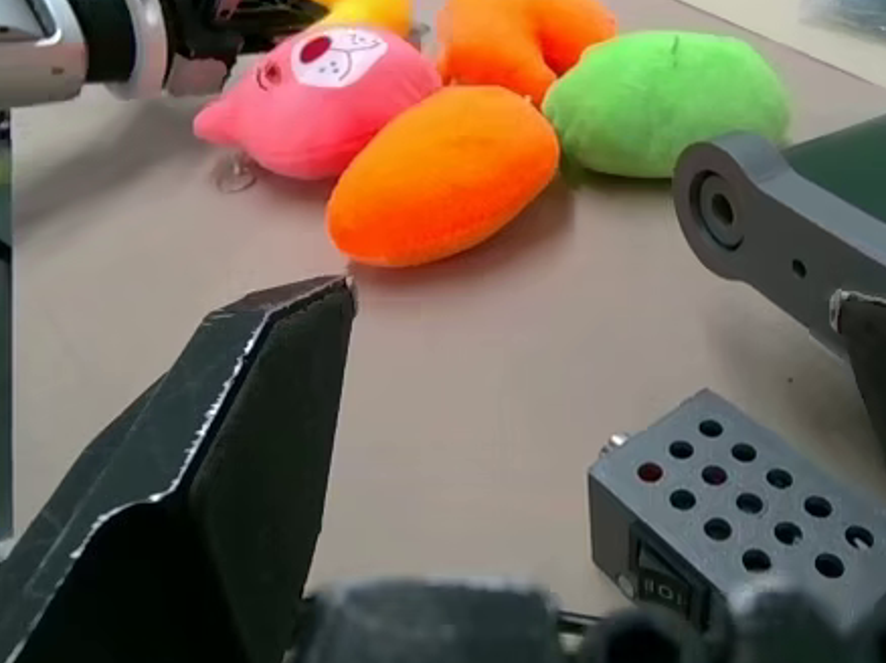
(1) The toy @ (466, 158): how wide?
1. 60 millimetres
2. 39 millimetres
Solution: 1
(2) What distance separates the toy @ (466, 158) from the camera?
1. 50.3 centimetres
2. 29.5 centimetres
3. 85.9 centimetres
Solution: 2
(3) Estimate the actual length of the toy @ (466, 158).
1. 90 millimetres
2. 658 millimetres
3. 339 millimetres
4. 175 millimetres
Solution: 1
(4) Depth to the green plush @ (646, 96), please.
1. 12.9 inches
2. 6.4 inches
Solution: 1
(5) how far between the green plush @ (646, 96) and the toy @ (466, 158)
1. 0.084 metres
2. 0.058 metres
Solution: 1
